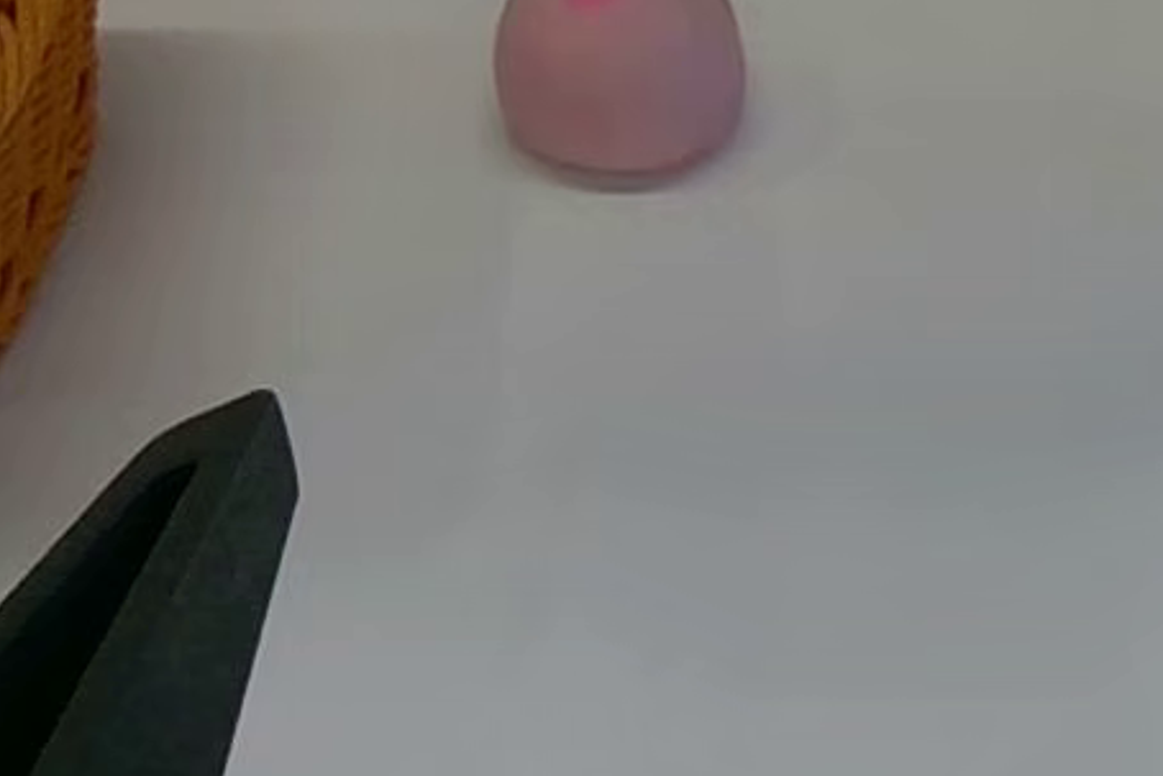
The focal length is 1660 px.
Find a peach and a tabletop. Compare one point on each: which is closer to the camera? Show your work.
Peach: at (621, 55), depth ≈ 38.3 cm
Tabletop: at (918, 674), depth ≈ 30.9 cm
Compare the depths: 30.9 < 38.3
Answer: tabletop
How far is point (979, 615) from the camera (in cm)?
31.8
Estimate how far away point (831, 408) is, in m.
0.355
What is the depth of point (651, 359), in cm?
36.6
